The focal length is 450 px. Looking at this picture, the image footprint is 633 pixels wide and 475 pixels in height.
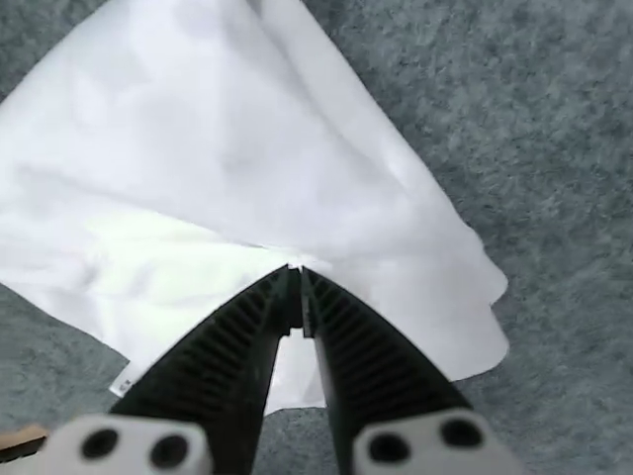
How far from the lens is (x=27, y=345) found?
223 millimetres

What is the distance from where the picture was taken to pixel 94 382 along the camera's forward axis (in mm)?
232

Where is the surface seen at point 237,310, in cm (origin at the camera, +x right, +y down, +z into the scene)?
(-1.8, 2.0, 11.3)

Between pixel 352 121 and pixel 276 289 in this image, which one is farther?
pixel 352 121

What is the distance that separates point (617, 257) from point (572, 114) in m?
0.064

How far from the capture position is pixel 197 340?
4.01 inches

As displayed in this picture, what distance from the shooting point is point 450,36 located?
143 mm

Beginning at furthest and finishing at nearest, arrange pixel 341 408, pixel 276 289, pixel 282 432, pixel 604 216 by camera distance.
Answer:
1. pixel 282 432
2. pixel 604 216
3. pixel 276 289
4. pixel 341 408

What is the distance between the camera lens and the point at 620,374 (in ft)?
0.665

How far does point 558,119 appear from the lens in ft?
0.500

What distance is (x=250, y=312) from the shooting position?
0.113 meters

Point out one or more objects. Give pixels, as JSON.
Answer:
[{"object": "white shirt", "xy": [218, 147]}]

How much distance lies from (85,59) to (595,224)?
18.0 centimetres

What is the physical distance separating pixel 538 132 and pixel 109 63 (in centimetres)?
13.7

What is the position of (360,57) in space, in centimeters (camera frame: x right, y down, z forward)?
(1.6, -5.7, 14.8)

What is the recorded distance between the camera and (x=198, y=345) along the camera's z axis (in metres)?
0.100

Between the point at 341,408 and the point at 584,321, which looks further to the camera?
the point at 584,321

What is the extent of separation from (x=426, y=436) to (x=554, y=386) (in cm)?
16.9
